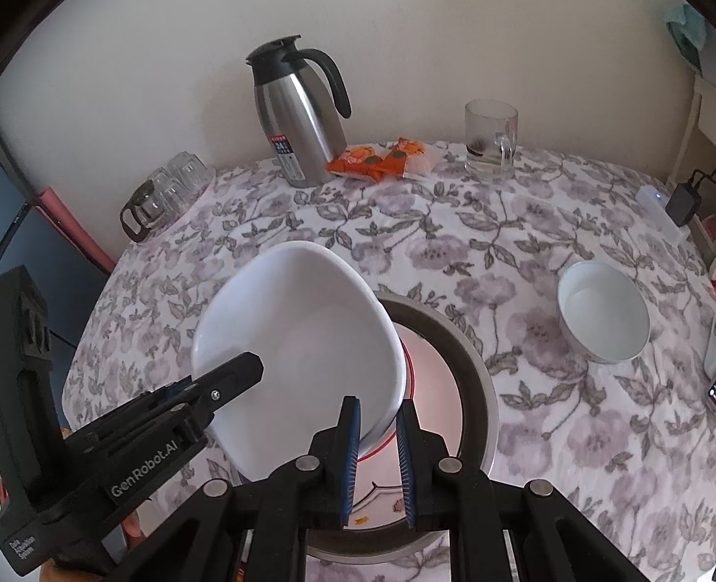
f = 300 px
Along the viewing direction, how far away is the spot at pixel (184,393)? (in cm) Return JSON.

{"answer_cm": 11.5}

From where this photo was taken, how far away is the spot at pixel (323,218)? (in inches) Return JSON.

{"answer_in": 17.8}

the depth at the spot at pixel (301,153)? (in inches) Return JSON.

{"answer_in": 18.1}

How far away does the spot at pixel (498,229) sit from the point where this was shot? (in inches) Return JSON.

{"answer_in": 13.9}

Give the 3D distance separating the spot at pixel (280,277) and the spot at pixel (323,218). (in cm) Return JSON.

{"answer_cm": 31.3}

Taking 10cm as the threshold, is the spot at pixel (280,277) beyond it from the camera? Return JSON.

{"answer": true}

